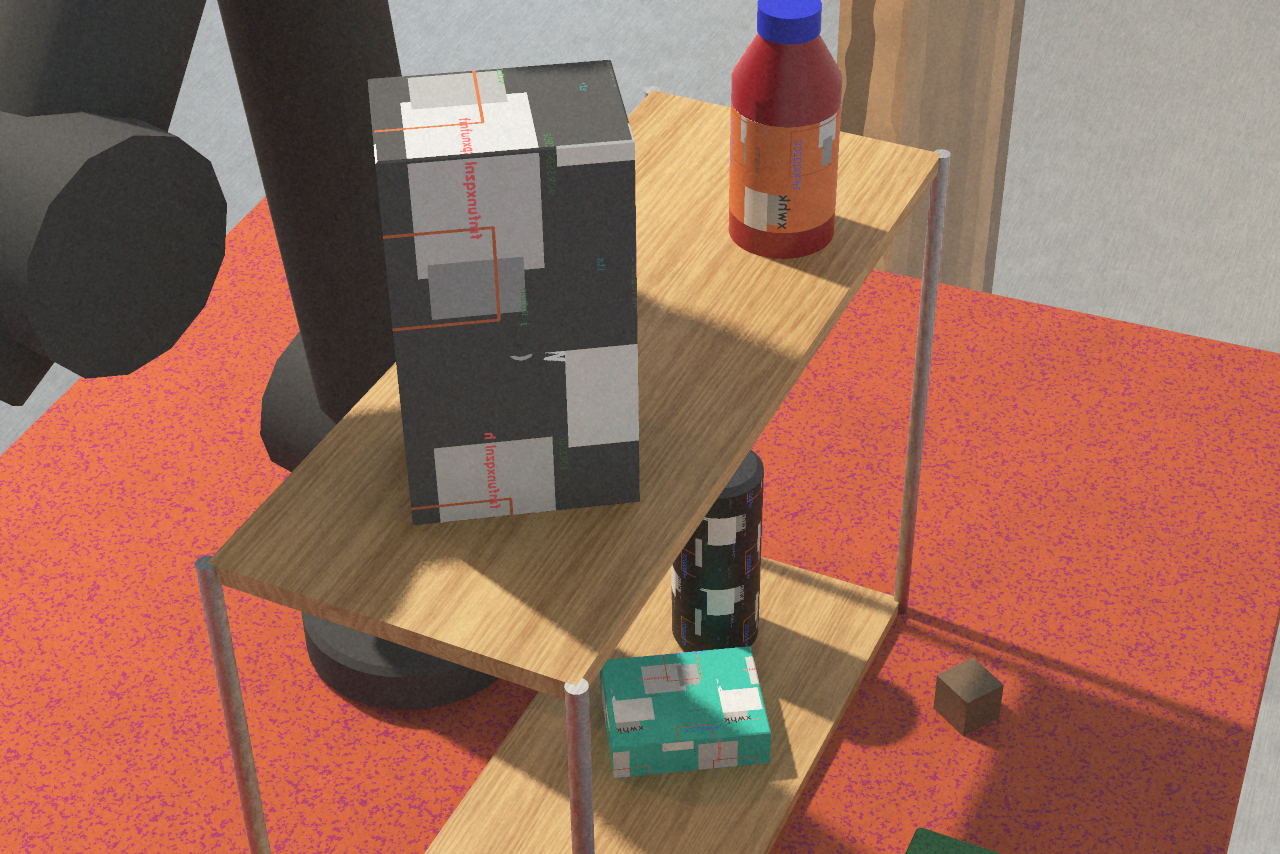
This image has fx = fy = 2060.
Depth estimate for point (x=1113, y=613), please. In cm, please.
around 128.7cm
How far away does the box at (x=511, y=286) sit from the point where this was shot? In cm, please.
around 79.0cm
hey which is further back, the cube at (x=968, y=696) or the bottle at (x=784, y=134)
the cube
does the camera sit more than 40cm from point (x=568, y=585)
yep
In this picture, how far from the camera is point (x=125, y=782)? In cm, please.
around 118.5cm
Is point (x=365, y=182) farther from the camera than point (x=176, y=118)?
nope
What depth would a depth sensor at the camera report for point (x=409, y=694)? In cm, please.
around 121.5cm
